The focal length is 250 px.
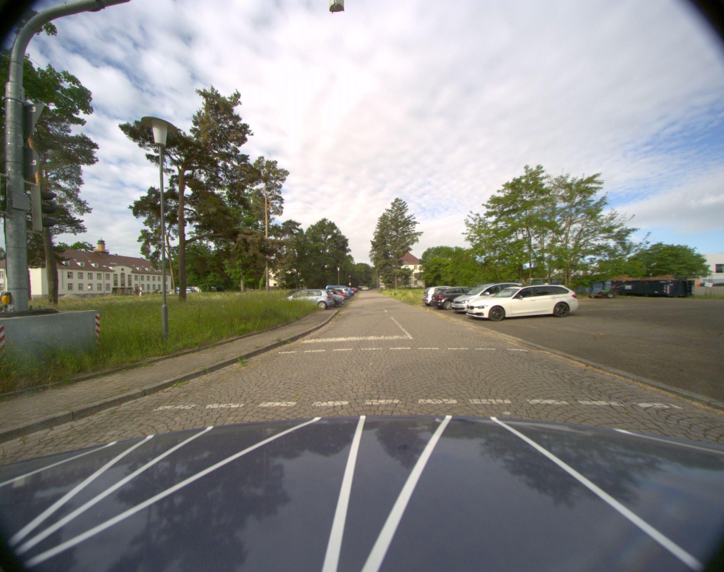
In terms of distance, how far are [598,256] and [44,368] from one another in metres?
30.4

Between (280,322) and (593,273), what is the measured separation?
2412cm

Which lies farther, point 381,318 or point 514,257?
point 514,257

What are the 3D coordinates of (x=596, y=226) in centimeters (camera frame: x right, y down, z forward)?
(1738, -466, 1898)

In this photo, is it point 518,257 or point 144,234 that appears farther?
point 144,234

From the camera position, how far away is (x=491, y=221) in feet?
70.9

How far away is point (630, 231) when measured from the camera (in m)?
17.6

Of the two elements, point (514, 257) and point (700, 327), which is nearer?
point (700, 327)

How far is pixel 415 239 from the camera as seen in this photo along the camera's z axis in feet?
250

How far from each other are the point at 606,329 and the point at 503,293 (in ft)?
13.2

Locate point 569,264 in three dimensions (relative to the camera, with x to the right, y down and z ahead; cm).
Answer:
(1649, -197, 2036)

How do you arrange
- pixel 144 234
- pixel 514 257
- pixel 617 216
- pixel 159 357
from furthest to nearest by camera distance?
1. pixel 144 234
2. pixel 617 216
3. pixel 514 257
4. pixel 159 357

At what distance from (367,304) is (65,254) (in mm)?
48290

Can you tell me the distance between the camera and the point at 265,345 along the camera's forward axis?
293 inches

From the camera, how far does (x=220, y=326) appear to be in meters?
8.07

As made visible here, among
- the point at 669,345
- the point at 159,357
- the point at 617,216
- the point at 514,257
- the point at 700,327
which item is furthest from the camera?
the point at 617,216

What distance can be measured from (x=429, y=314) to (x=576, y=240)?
17738 millimetres

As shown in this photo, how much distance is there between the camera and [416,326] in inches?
405

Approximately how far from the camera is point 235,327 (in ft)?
26.5

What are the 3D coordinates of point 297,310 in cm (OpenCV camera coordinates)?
(-330, 109, 1271)

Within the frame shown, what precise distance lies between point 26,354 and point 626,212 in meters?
30.3

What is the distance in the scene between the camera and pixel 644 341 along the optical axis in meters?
6.82

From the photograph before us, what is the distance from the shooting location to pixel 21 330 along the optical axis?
13.4 feet
